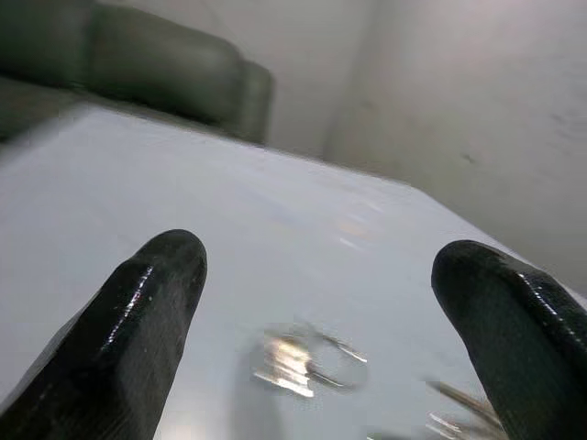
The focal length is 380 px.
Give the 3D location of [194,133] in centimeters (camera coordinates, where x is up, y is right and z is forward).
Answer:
(17.6, -20.9, 74.7)

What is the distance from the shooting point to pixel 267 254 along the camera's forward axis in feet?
1.136

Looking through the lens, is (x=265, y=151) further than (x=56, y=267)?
Yes

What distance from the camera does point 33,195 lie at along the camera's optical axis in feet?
0.997

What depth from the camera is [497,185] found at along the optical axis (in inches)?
36.11

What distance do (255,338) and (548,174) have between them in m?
0.862

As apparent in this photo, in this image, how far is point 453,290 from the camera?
9.4 cm

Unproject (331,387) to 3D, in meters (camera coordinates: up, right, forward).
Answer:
(-0.094, 0.018, 0.210)

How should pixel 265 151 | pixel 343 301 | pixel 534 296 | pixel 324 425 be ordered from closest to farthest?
pixel 534 296, pixel 324 425, pixel 343 301, pixel 265 151

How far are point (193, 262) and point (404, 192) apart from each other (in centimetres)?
83.7

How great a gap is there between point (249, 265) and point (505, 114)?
0.887 metres

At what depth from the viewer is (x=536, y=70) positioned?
886 mm

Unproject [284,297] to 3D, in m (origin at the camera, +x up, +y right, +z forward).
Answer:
(-0.058, -0.011, 0.283)

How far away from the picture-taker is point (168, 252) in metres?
0.083

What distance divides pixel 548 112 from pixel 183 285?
100.8 cm

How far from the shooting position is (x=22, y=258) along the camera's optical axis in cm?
22.6

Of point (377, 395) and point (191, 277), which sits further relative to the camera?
point (377, 395)

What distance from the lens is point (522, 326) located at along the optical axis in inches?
2.72

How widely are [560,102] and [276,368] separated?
0.933 m

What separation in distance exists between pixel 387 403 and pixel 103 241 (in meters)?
0.224

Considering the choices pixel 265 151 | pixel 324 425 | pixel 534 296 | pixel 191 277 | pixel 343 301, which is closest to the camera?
pixel 534 296

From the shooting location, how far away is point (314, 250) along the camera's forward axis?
389 millimetres

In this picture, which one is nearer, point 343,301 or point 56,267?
point 56,267
